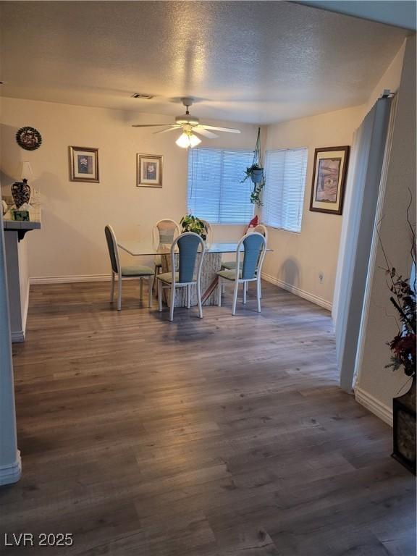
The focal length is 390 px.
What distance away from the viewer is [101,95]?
445 centimetres

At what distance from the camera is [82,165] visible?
17.9 ft

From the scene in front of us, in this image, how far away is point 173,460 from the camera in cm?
216

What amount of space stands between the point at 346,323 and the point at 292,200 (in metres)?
3.18

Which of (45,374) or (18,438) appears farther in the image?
(45,374)

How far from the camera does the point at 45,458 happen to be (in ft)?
6.96

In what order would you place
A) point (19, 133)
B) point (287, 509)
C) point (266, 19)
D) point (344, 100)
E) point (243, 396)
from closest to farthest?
point (287, 509) < point (266, 19) < point (243, 396) < point (344, 100) < point (19, 133)

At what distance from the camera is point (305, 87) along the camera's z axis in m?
3.77

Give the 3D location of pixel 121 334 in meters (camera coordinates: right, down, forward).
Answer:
(-0.87, 0.56, 3.91)

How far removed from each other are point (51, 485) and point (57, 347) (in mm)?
1733

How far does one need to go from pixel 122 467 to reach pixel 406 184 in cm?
231

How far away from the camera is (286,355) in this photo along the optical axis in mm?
3588

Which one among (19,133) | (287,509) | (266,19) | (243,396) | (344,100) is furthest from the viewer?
(19,133)

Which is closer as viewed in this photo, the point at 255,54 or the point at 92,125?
the point at 255,54

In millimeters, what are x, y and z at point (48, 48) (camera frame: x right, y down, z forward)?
(-1187, -1709, 2900)

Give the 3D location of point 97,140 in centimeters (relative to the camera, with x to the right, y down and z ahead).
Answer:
(-156, -192, 546)

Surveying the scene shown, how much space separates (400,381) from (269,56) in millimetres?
2446

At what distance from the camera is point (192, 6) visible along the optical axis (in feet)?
6.97

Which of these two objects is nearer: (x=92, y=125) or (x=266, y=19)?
(x=266, y=19)

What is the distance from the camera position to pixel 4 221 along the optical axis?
3176 millimetres

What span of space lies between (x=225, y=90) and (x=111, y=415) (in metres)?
3.25

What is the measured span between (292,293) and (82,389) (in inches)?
146

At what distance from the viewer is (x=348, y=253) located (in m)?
3.14
